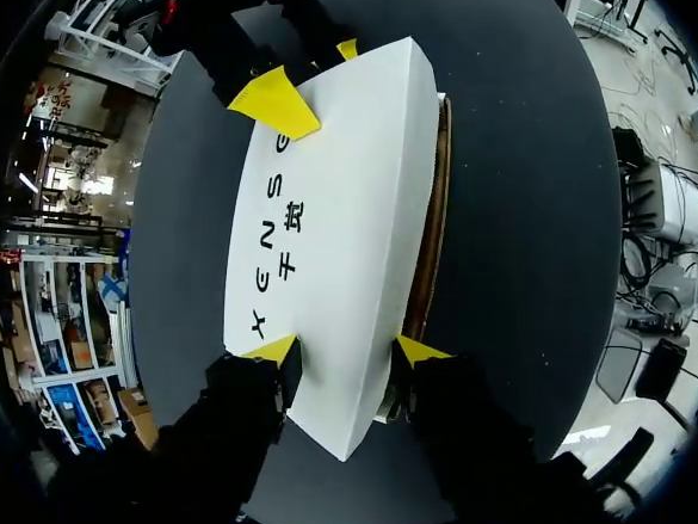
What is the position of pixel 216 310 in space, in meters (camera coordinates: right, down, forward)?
(-0.141, 0.054, 0.241)

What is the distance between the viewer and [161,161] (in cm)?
30.7

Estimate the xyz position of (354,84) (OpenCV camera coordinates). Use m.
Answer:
(0.003, -0.081, 0.095)

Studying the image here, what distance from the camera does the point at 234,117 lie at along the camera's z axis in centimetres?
22.9

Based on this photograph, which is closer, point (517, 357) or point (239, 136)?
point (517, 357)

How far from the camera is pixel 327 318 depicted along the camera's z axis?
0.11 meters

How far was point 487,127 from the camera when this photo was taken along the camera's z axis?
13.6 centimetres

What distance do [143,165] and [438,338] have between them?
56.0 centimetres

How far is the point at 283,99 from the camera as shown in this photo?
90mm

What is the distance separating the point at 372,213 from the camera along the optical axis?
0.302ft

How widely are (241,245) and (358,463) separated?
0.710 ft

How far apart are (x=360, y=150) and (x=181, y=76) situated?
50.8cm

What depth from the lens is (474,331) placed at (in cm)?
14.5

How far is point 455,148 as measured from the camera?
0.480 feet

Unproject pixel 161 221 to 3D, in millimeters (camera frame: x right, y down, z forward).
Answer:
(-280, -56, 297)

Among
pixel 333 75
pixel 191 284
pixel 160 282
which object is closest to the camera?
pixel 333 75

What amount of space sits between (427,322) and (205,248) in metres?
0.23

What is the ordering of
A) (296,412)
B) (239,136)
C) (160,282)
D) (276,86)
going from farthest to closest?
1. (160,282)
2. (239,136)
3. (296,412)
4. (276,86)

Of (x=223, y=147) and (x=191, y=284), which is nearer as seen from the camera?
(x=223, y=147)

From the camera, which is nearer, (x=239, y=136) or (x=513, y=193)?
(x=513, y=193)

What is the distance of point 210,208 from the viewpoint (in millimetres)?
242

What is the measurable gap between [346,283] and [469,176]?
110 mm

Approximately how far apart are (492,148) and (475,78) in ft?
0.20
